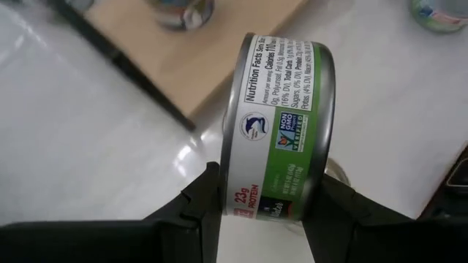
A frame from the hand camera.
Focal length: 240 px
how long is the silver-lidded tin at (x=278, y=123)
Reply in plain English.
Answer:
It's 7.0 cm long.
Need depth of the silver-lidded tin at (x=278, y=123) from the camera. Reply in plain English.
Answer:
Somewhere near 7.7 cm.
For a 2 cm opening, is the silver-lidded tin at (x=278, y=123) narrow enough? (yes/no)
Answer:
no
